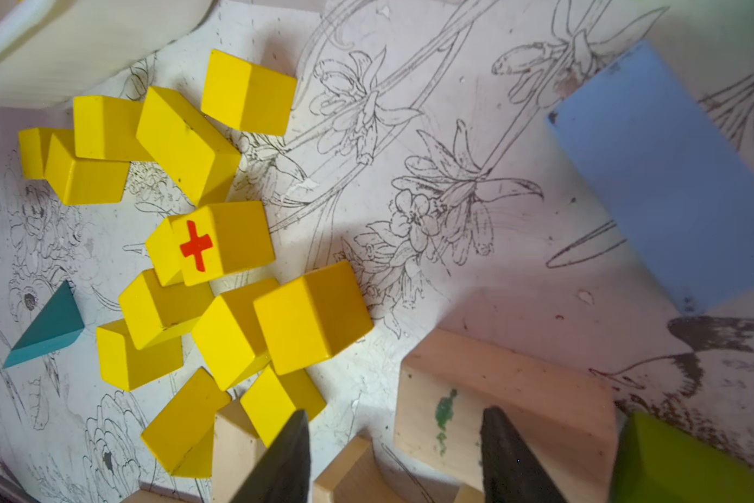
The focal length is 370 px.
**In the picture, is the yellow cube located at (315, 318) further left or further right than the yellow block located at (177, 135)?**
right

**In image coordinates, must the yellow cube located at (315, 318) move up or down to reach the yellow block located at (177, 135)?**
up

